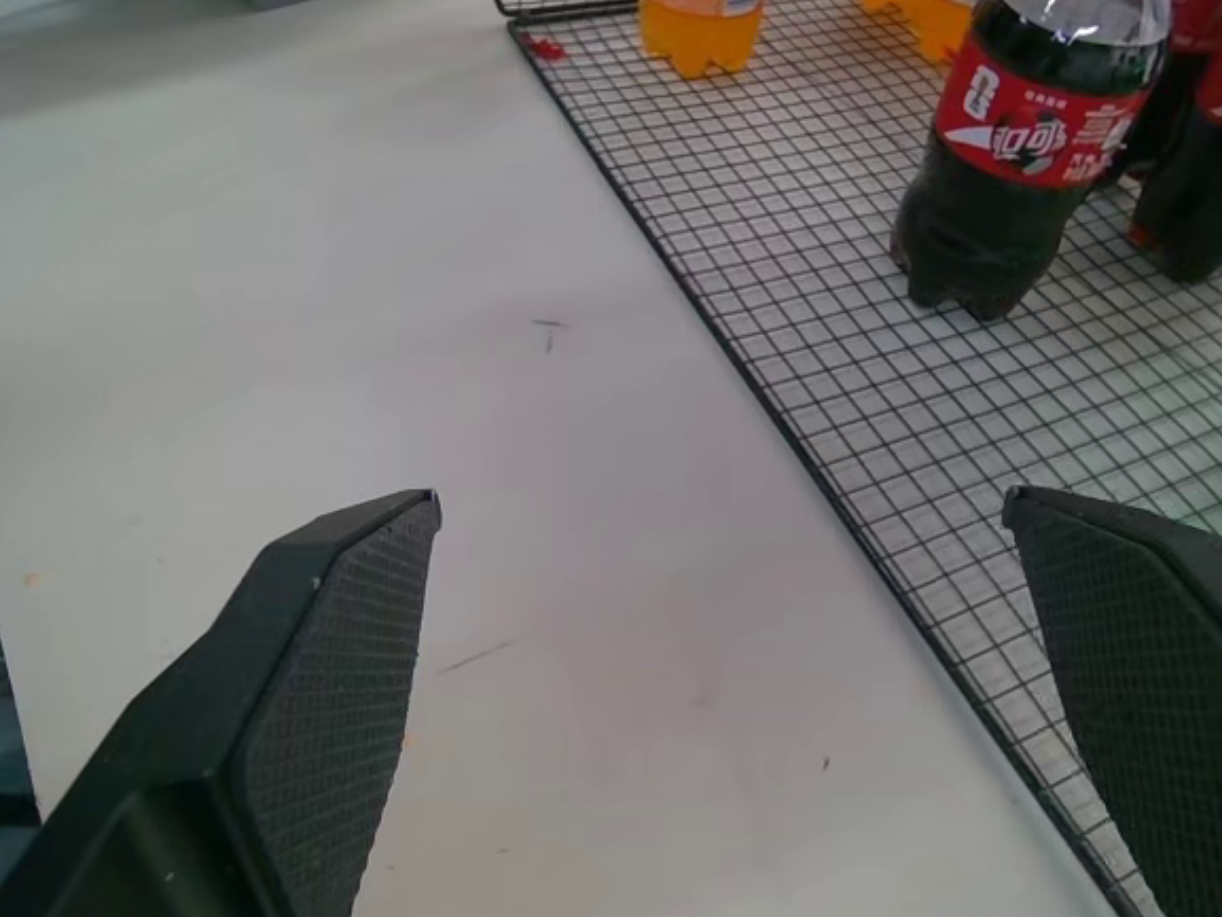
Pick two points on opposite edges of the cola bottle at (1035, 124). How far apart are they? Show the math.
Physical span ~ 5.8 cm
Opposite edges: (944, 90), (1112, 154)
Span in the image = sqrt((1112 - 944)**2 + (154 - 90)**2) = 180 px
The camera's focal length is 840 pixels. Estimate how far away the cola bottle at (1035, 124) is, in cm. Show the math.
Depth = focal length * physical span / span in the image = 840 * 5.8 / 180 = 27.1 cm
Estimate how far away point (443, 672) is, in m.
0.22
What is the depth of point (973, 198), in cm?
28.8
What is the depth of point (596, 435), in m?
0.27
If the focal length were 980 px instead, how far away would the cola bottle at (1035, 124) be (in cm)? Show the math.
Depth = focal length * physical span / span in the image = 980 * 5.8 / 180 = 31.6 cm
